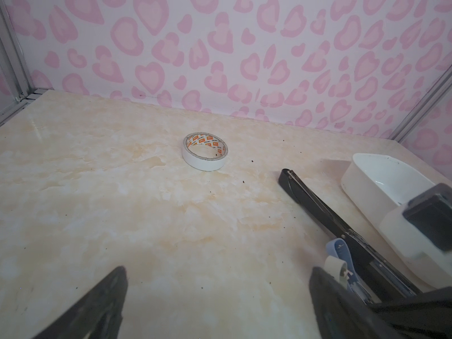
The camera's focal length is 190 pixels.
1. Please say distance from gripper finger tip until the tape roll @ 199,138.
0.339 meters.
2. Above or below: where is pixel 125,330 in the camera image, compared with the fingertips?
Below.
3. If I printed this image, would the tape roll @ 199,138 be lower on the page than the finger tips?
No.
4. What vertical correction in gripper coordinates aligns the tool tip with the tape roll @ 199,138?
0.041 meters down.
